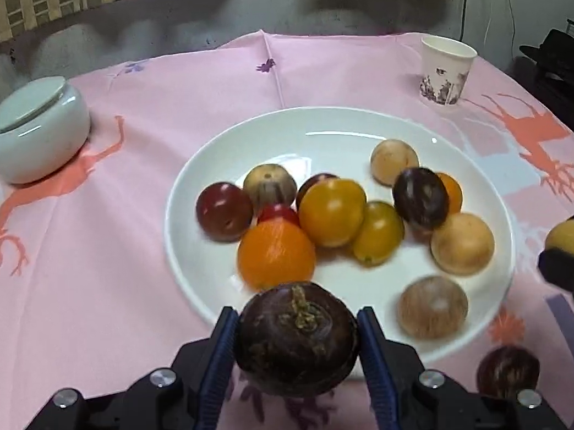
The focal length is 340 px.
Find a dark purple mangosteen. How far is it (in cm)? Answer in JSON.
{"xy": [298, 337], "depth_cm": 9.9}
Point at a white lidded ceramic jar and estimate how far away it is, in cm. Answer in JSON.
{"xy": [36, 130], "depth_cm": 25.7}
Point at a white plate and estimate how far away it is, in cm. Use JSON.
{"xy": [340, 130], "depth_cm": 31.0}
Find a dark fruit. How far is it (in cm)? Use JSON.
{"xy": [508, 371], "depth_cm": 15.8}
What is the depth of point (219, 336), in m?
0.096
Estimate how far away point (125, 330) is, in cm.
19.1
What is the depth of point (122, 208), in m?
0.254
